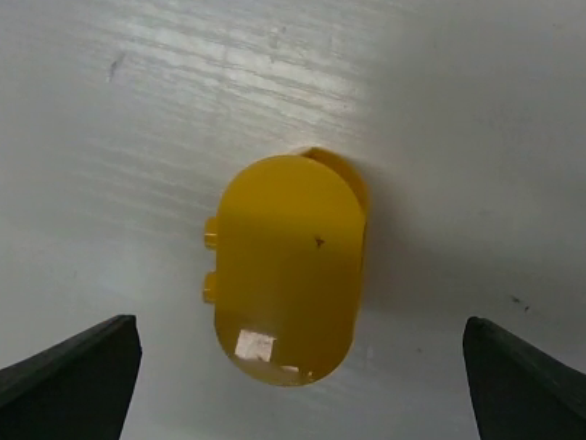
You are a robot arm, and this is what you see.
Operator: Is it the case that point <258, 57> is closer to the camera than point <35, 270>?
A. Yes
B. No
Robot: A
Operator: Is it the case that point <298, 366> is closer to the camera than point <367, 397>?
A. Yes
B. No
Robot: A
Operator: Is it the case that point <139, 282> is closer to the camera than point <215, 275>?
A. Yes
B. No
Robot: B
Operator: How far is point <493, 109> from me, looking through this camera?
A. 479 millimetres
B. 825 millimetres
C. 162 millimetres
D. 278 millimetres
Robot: C
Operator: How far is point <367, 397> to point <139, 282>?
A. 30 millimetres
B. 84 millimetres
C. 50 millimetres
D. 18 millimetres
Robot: B
